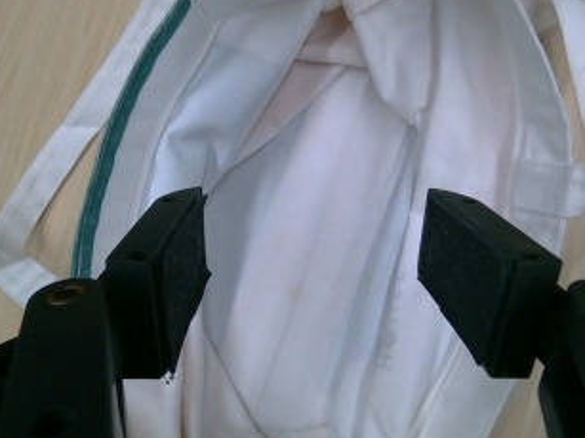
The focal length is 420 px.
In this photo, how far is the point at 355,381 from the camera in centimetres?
23.3

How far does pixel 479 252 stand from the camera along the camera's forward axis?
3.34 inches

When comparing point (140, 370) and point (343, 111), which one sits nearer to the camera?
point (140, 370)

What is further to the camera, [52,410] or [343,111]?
[343,111]

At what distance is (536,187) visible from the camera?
0.616 ft

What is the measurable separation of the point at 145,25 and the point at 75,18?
0.067m

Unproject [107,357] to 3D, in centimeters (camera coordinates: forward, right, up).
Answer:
(5.8, -2.6, -2.0)

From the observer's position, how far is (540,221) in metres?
0.188

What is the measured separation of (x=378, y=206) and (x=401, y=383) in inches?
3.93

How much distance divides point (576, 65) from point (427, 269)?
6.60 inches

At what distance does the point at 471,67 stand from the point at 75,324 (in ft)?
0.699

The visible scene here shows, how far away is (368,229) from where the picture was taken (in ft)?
0.821

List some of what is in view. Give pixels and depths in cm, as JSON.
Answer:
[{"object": "bag", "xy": [313, 181], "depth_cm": 26.2}]

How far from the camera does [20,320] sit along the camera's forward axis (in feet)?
0.998

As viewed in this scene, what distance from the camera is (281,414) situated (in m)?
0.253

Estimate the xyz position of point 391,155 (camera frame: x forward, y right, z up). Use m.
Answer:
(0.250, 0.060, 0.038)

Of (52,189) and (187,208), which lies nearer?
(187,208)

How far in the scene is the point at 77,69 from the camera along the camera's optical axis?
0.317 metres
